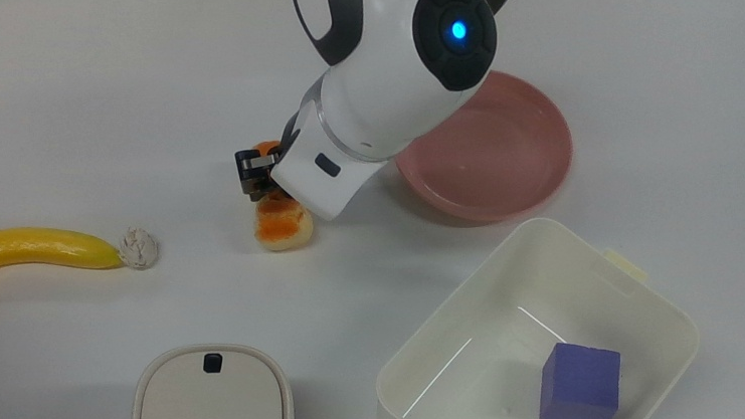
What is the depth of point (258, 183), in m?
0.866
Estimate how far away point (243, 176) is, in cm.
80.7
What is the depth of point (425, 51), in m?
0.589
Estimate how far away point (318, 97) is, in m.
0.702
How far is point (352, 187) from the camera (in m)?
0.717
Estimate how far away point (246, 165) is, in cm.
80.8
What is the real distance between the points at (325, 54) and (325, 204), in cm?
11.5
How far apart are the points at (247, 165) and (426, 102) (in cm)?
23.7
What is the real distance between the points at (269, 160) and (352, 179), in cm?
12.2
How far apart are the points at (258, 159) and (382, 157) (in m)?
0.144
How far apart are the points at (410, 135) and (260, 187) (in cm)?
23.6
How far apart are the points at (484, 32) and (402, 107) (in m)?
0.073
